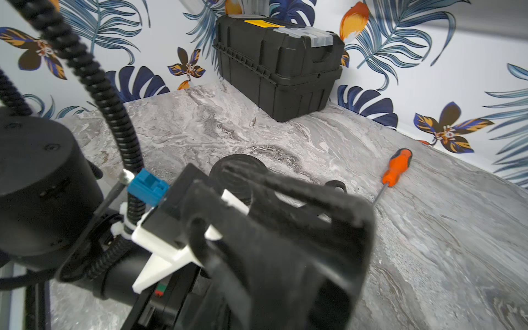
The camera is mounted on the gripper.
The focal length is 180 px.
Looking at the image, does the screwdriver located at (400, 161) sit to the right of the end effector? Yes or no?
Yes
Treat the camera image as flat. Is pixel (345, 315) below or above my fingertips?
Below
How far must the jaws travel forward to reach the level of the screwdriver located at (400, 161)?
0.26 m
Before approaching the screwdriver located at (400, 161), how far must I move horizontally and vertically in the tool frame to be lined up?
Right by 0.28 m and down by 0.07 m
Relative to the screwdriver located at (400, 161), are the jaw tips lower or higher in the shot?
Lower
